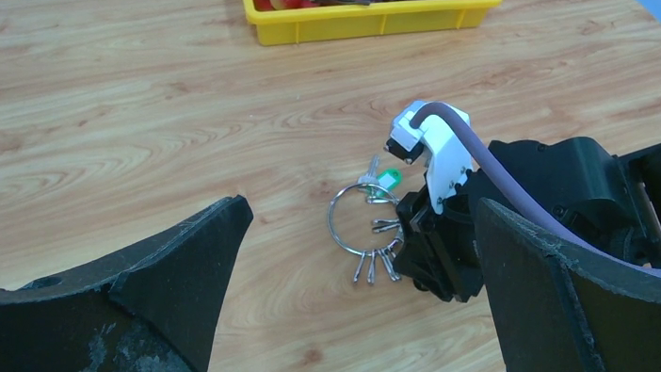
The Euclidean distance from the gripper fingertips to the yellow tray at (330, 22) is 0.449 m.
